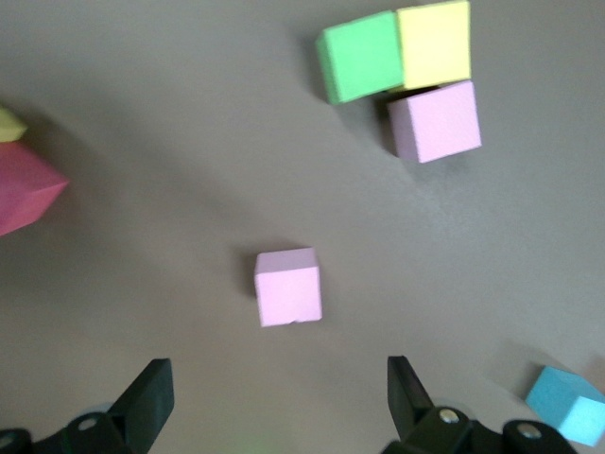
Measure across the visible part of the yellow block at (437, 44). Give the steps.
Real size ≈ 6.0 cm
Edge pixels: (401, 47), (469, 42)
Size in the image = √((469 - 401)² + (47 - 42)²) = 68 px
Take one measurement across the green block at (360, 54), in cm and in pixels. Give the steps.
Real size ≈ 6.0 cm
Edge pixels: (353, 21), (370, 94)
Size in the image = √((370 - 353)² + (94 - 21)²) = 75 px
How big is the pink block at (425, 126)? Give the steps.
Real size ≈ 7.8 cm
Edge pixels: (394, 135), (476, 112)
Size in the image = √((476 - 394)² + (135 - 112)²) = 85 px
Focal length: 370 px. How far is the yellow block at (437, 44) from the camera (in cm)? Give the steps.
Depth = focal length × real size / size in the image = 370 × 6.0 / 68 = 32.6 cm
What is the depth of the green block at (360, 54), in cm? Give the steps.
Depth = focal length × real size / size in the image = 370 × 6.0 / 75 = 29.6 cm
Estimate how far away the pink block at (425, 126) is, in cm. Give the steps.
Depth = focal length × real size / size in the image = 370 × 7.8 / 85 = 34.0 cm
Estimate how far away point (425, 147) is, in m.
0.335
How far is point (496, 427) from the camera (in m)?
0.515
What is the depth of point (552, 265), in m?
0.448
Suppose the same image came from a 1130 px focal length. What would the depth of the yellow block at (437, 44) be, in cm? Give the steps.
Depth = focal length × real size / size in the image = 1130 × 6.0 / 68 = 99.7 cm
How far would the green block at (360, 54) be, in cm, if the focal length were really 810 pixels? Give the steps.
Depth = focal length × real size / size in the image = 810 × 6.0 / 75 = 64.8 cm
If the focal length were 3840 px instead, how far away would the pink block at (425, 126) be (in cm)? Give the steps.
Depth = focal length × real size / size in the image = 3840 × 7.8 / 85 = 352.4 cm
